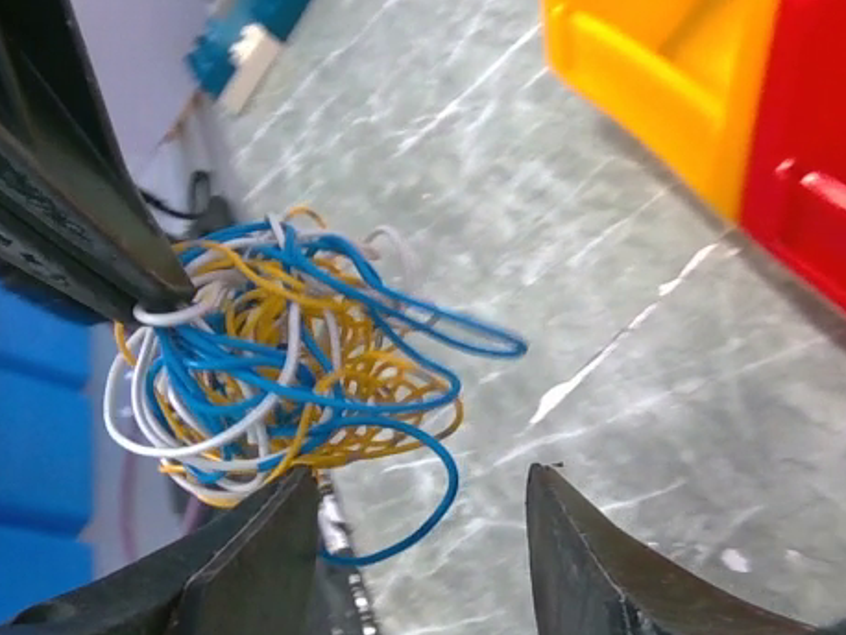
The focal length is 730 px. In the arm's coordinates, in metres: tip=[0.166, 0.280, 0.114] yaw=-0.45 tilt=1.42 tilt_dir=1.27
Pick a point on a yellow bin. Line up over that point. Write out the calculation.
Yellow bin: at (662, 8)
Going straight down, the gripper lands at: (422, 481)
Offset right in the image ≈ 0.038 m
Offset up in the image ≈ 0.202 m
Image right, in the arm's axes = (cos(yaw), sin(yaw)) = (cos(-0.45), sin(-0.45)) = (0.900, -0.435)
Image up, in the arm's axes = (-sin(yaw), cos(yaw)) = (0.435, 0.900)
Move = offset right · image right + offset up · image up = 0.038 · (0.900, -0.435) + 0.202 · (0.435, 0.900) = (0.122, 0.165) m
Goal = tip + move = (0.166, 0.280) + (0.122, 0.165) = (0.288, 0.445) m
Distance to move = √(0.122² + 0.165²) = 0.205 m
Lined up already (within 0.02 m)? 0.205 ≥ 0.02, so no
